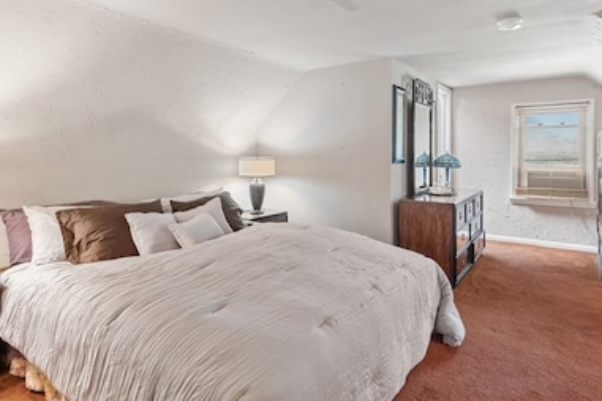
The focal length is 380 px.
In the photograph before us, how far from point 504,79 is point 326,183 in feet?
9.76

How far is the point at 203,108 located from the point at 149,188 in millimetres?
975

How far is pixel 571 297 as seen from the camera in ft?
11.9

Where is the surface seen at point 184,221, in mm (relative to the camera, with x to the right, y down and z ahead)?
(-937, 145, 2991)

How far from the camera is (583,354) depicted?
266cm

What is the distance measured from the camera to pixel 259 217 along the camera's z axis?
4.14 m

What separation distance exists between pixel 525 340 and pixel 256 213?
265 centimetres

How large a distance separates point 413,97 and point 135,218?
328 centimetres

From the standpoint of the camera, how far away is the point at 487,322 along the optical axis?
308cm

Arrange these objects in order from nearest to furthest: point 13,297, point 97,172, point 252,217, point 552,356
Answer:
point 13,297, point 552,356, point 97,172, point 252,217

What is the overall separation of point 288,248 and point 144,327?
1.13 metres

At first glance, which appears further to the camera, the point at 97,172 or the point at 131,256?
the point at 97,172

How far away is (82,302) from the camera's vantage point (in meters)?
1.85

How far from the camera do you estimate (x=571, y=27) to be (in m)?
2.95

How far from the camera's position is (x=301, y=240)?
2.71m

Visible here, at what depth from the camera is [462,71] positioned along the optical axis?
4.57m

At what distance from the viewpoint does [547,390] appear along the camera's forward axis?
89.4 inches

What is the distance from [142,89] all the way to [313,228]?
189 cm

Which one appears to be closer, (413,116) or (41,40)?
(41,40)

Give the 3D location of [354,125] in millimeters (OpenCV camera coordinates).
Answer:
(580, -855, 4074)

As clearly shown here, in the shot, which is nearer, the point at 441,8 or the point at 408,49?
the point at 441,8

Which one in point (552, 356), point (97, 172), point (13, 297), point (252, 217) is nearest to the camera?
point (13, 297)

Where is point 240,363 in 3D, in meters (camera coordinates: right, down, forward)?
(-0.21, 0.54, 1.35)
